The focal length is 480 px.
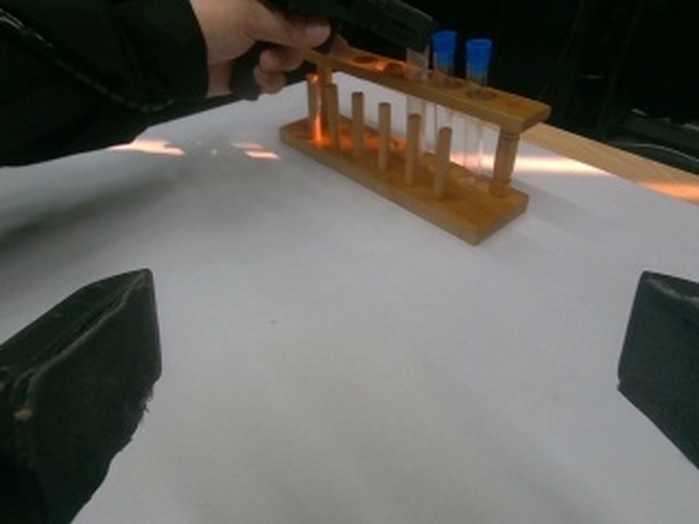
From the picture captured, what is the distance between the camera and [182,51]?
0.34 m

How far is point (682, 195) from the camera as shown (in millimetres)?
428

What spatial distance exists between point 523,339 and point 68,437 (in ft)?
0.83

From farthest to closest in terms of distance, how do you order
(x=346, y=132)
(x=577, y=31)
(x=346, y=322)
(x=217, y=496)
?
(x=577, y=31), (x=346, y=132), (x=346, y=322), (x=217, y=496)

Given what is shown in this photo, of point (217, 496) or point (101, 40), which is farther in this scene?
point (101, 40)

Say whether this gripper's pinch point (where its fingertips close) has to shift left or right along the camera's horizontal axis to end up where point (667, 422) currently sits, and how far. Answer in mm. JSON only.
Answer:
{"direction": "right", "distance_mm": 46}

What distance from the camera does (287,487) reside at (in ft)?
0.69

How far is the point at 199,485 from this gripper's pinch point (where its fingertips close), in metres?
0.15

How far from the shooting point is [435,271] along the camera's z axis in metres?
0.32

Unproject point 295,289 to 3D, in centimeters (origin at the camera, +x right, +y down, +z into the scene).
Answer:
(-3.5, 1.8, 31.0)

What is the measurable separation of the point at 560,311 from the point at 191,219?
275 millimetres

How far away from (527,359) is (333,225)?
0.17 meters

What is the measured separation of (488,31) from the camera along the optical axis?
1.45 m

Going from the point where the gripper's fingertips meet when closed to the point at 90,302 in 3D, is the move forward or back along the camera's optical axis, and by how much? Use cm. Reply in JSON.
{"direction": "back", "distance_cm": 3.9}

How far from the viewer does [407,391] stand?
0.813ft

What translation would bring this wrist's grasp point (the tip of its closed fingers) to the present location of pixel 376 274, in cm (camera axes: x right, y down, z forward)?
(1.2, 0.2, 20.8)

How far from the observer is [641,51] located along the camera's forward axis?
1.45 m

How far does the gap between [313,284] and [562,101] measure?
1.50 meters

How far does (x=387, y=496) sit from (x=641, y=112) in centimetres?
226.8

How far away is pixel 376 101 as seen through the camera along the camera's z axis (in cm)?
55.4

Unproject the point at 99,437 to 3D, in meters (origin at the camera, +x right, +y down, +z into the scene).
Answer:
(-0.037, 0.026, 0.069)

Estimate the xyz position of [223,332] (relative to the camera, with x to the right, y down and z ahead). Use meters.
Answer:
(-0.075, 0.042, 0.280)

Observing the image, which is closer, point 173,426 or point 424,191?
point 173,426

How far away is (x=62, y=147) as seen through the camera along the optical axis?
13.93 inches

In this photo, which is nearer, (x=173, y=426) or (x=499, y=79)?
(x=173, y=426)

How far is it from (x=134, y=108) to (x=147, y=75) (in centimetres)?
2.7

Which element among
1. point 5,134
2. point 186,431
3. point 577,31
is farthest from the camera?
point 577,31
